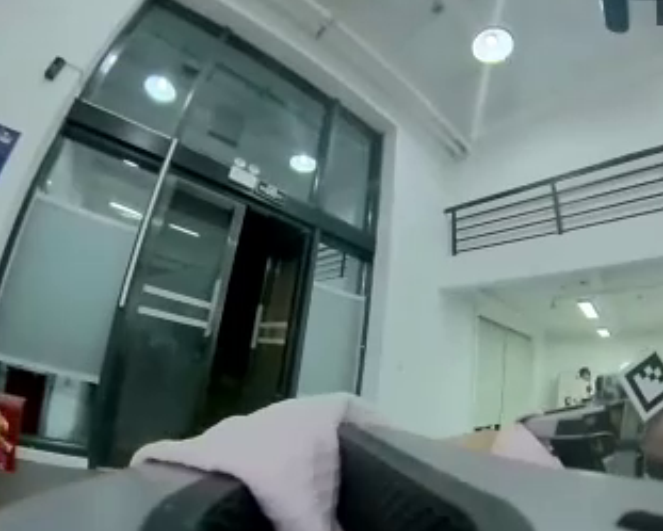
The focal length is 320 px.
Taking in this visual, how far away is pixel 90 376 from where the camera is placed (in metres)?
1.98

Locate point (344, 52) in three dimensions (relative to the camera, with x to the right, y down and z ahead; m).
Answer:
(0.178, -2.692, 3.634)

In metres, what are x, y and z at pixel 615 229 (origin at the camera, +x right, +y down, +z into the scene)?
(3.180, -0.404, 2.960)

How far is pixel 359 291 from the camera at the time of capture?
3.94 metres

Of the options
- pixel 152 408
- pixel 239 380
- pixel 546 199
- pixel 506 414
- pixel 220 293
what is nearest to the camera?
pixel 152 408

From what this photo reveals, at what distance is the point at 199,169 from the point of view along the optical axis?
2672mm

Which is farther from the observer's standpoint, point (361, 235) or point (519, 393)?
point (519, 393)

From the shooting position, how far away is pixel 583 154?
11.424 feet

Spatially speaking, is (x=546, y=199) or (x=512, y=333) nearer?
(x=546, y=199)

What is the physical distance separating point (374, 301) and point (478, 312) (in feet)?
7.81

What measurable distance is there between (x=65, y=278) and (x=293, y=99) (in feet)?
10.45

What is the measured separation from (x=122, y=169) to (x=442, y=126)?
434.7cm

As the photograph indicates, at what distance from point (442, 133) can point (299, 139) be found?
7.900 feet

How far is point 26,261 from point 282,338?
231.6cm

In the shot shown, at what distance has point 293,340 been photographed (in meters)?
3.09

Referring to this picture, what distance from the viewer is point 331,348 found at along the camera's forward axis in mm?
3471

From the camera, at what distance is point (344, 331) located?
3615 millimetres

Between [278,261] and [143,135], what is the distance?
6.239 ft

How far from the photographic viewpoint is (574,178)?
349.2cm

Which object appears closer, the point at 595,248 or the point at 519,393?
the point at 595,248

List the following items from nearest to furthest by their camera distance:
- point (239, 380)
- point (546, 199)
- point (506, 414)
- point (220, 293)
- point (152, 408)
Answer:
point (152, 408)
point (220, 293)
point (239, 380)
point (546, 199)
point (506, 414)

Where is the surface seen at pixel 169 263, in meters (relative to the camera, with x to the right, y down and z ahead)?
(-1.336, -0.017, 2.483)

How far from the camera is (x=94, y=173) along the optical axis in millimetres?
2202
